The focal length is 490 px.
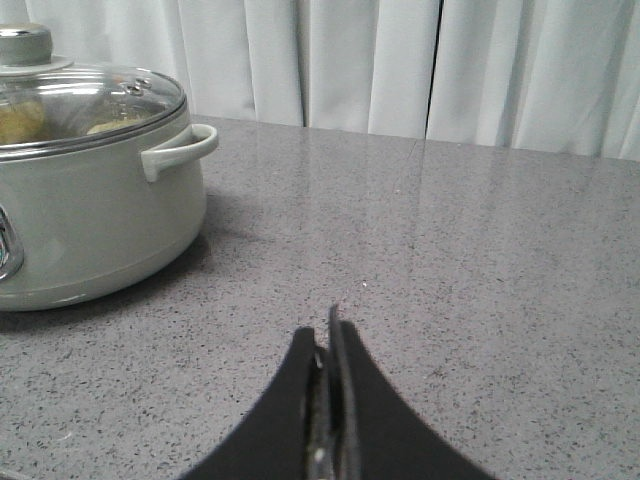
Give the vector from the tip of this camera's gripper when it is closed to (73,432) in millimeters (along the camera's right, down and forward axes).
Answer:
(-147, 89, 178)

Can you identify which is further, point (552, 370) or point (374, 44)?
point (374, 44)

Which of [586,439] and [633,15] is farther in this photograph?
[633,15]

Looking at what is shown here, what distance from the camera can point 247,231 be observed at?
0.507 meters

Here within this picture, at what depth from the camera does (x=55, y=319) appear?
38.3 cm

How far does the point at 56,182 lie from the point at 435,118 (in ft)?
1.845

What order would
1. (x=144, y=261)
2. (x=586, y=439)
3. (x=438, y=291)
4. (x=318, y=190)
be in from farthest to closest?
(x=318, y=190) > (x=438, y=291) > (x=144, y=261) > (x=586, y=439)

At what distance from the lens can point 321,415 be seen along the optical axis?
0.091m

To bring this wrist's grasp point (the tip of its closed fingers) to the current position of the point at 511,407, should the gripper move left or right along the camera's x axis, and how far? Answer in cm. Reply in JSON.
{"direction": "right", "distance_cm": 11.9}

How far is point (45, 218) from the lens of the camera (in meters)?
0.335

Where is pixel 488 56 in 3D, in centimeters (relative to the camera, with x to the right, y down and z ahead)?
(23.8, -23.9, 68.9)

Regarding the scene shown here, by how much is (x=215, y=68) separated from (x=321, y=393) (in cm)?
79.9

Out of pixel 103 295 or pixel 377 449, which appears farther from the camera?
pixel 103 295

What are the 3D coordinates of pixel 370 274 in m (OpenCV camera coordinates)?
(0.048, 0.041, 0.440)

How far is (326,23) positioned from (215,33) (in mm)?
185

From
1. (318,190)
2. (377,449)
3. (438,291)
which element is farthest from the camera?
(318,190)

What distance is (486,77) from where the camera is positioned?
2.298 ft

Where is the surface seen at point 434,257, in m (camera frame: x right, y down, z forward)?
(0.111, 0.027, 0.466)

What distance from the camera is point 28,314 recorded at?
388mm

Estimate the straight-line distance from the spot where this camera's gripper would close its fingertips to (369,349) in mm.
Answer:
249

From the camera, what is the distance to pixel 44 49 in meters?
0.383

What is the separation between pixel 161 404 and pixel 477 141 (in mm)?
603

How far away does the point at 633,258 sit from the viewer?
0.468m

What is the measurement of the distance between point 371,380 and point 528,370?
295 millimetres

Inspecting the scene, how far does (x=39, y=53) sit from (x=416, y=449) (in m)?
0.421

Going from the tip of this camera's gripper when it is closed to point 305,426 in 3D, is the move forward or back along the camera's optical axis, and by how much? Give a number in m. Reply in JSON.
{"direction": "back", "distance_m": 0.042}

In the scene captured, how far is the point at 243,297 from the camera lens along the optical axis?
1.342 feet
